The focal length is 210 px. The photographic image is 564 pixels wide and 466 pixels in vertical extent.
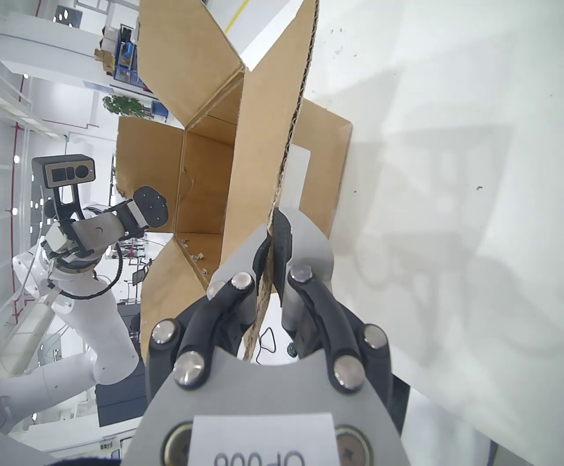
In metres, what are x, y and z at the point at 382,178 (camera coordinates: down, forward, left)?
(-0.055, 0.243, -0.129)

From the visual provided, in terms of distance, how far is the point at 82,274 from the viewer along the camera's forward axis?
0.32m

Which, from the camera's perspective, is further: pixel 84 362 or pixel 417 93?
pixel 84 362

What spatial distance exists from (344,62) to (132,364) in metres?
0.77

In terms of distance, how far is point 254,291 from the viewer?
84mm

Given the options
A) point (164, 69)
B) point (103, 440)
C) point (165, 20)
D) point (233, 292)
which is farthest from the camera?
point (103, 440)

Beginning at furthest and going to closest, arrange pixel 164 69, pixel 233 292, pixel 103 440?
1. pixel 103 440
2. pixel 164 69
3. pixel 233 292

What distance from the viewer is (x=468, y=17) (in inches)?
6.55

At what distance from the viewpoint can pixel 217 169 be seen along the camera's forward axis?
491 mm

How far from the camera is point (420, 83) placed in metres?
0.21

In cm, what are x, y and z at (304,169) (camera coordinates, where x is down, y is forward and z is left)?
(-6.6, 25.0, -3.7)

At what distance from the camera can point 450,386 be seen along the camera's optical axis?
0.17m

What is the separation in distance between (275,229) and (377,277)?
0.19 metres

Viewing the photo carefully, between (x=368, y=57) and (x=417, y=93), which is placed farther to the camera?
(x=368, y=57)

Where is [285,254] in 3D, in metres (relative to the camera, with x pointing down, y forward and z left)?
(0.013, 0.096, -0.006)

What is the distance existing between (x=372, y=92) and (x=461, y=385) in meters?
0.33

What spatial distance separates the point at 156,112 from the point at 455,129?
287.29 inches

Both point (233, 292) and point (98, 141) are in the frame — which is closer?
point (233, 292)

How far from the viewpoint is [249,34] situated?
201.8 cm

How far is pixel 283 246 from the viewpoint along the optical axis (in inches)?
3.93

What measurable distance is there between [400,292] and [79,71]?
7459mm

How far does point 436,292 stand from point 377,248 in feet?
0.24

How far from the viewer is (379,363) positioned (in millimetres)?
60
